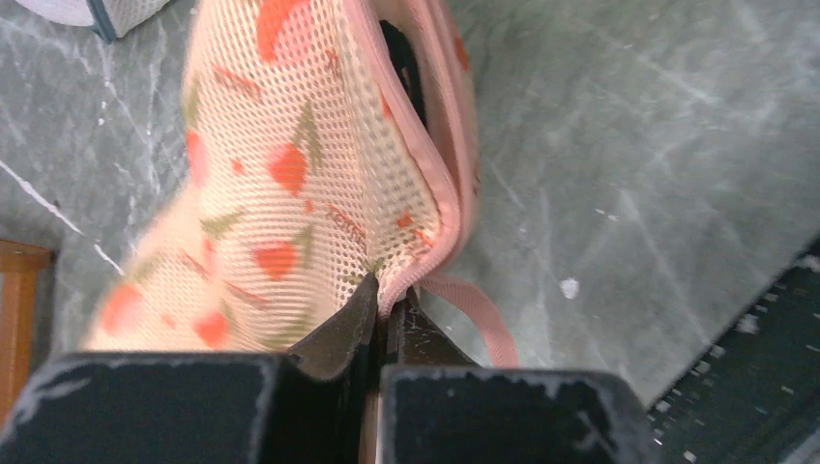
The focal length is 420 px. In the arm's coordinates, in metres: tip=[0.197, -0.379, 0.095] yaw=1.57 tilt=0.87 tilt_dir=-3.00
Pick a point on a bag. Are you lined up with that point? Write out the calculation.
Bag: at (326, 198)
Going straight down, the gripper lands at: (425, 260)
Offset right in the image: about -0.028 m
Offset up in the image: about 0.031 m
Image right, in the arm's axes = (cos(yaw), sin(yaw)) = (cos(1.57), sin(1.57)) = (0.001, 1.000)
Image up, in the arm's axes = (-sin(yaw), cos(yaw)) = (-1.000, 0.001)
Move = offset right * image right + offset up * image up = -0.028 * (0.001, 1.000) + 0.031 * (-1.000, 0.001) = (-0.031, -0.028) m
Goal = tip + move = (0.197, -0.379) + (-0.031, -0.028) = (0.166, -0.407) m
Length of the move = sqrt((-0.031)^2 + (-0.028)^2) = 0.042 m
Lined up (within 0.02 m)? 0.042 >= 0.02, so no
